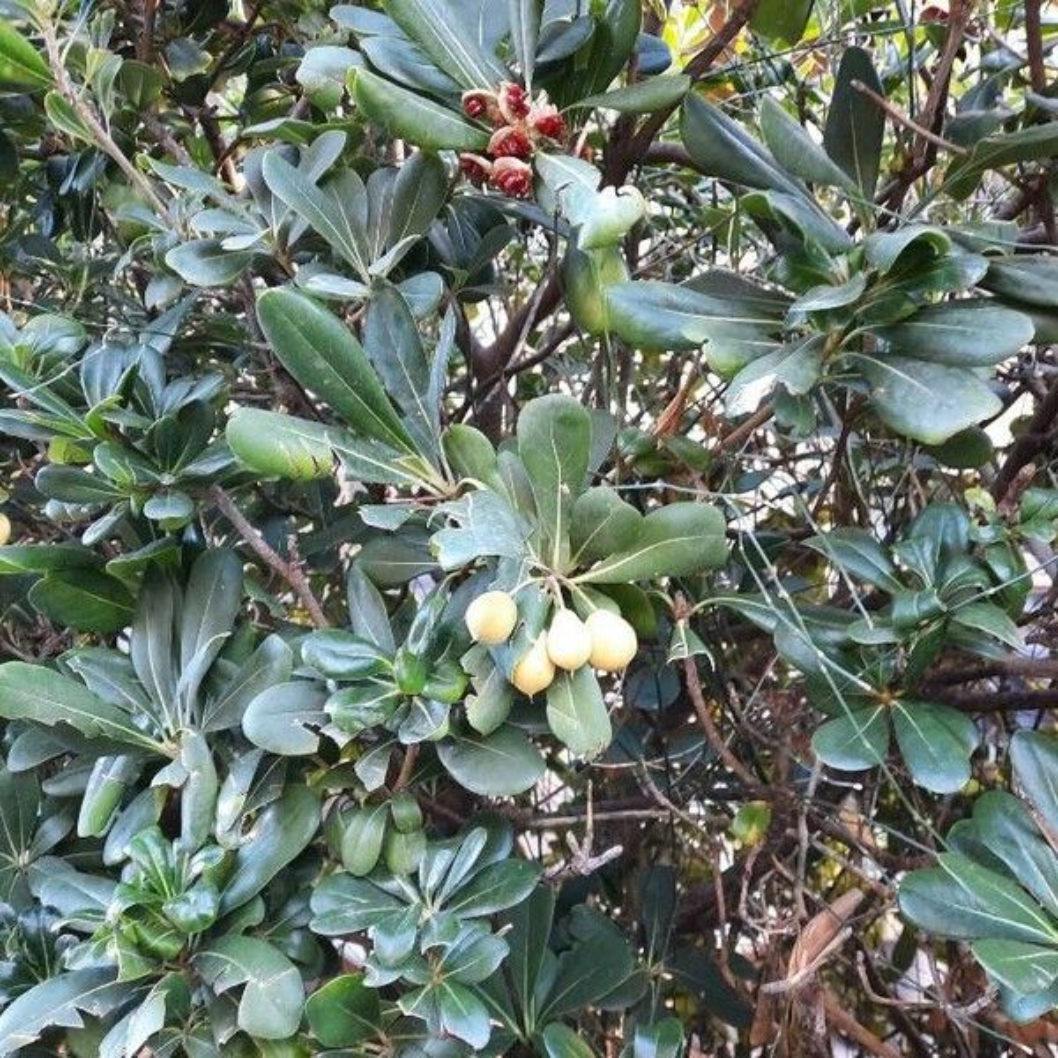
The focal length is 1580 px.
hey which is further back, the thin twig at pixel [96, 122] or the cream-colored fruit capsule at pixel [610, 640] the thin twig
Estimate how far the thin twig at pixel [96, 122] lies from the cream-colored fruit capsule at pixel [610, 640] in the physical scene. 21.1 cm
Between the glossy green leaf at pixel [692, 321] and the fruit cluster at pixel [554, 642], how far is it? 8.3 cm
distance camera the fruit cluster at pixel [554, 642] 35.4 cm
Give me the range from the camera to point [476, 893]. 39.3 cm
